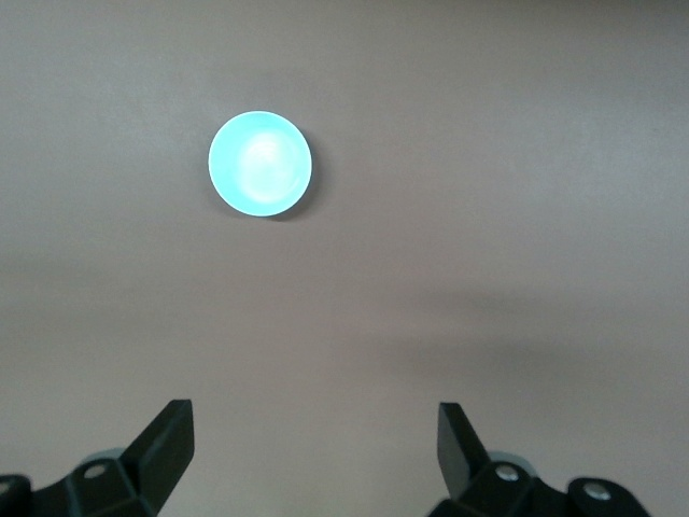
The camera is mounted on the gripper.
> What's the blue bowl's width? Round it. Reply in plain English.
The physical width of the blue bowl comes out to 12 cm.
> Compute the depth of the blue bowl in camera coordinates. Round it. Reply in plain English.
Looking through the camera, the blue bowl is about 52 cm away.
